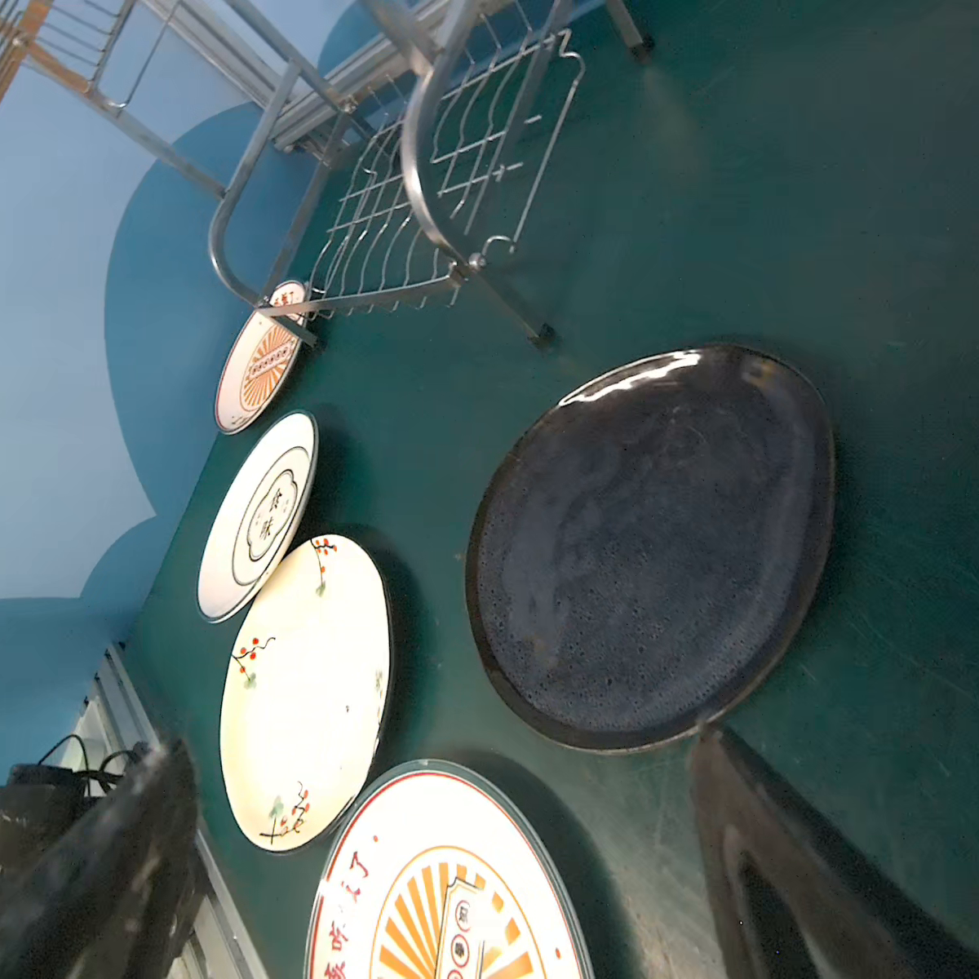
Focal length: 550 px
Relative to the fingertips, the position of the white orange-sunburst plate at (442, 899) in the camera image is lower.
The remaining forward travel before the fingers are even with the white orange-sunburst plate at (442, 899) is 0.09 m.
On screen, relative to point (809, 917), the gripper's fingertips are higher.
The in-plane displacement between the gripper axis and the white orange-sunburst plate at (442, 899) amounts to 0.01 m to the right and 0.23 m down.
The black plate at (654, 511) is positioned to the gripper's right.
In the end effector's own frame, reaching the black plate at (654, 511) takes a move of 0.11 m to the right, 0.06 m down and 0.16 m forward.
